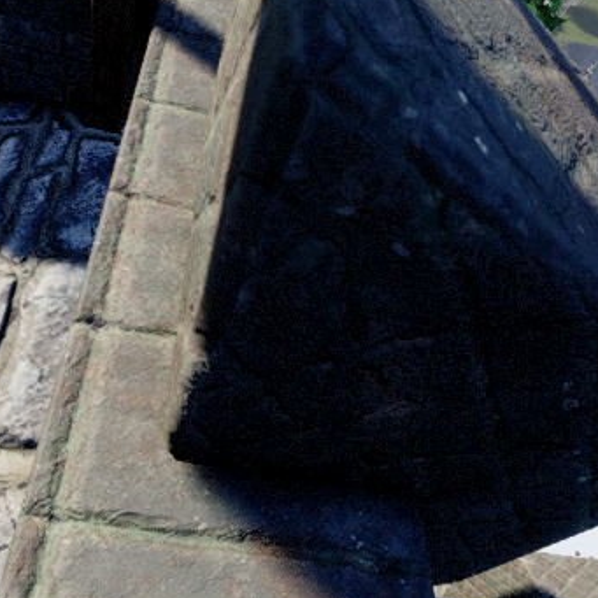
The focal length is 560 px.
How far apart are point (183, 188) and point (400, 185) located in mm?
1314

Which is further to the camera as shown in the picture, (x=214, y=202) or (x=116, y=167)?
(x=116, y=167)

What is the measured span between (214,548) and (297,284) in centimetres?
70

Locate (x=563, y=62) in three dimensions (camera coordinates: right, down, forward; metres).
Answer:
(0.74, -0.66, 1.82)

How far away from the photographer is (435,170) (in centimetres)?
69

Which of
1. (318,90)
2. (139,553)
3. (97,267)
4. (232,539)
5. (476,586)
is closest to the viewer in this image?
(318,90)

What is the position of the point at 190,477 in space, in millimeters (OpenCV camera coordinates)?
(-260, 424, 1260)

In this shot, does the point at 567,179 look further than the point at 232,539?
No

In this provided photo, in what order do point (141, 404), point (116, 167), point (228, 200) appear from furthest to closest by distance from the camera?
point (116, 167) > point (141, 404) > point (228, 200)

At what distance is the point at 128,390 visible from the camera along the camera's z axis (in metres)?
1.35

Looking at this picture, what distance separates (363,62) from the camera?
2.04 ft

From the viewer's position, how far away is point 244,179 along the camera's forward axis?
721 millimetres

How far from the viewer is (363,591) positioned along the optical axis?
1229 mm

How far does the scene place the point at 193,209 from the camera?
1837 mm

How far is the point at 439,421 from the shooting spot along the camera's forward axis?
1.12 metres

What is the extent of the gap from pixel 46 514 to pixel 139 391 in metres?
0.37

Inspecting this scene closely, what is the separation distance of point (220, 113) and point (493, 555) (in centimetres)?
155

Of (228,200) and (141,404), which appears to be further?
(141,404)

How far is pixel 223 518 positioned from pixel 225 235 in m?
0.73

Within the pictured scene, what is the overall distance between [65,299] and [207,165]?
4.94 feet

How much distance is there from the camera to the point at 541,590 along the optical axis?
6.05 metres

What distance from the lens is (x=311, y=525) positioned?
4.22ft

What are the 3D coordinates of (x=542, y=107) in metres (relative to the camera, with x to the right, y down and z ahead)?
(0.46, -0.36, 1.21)
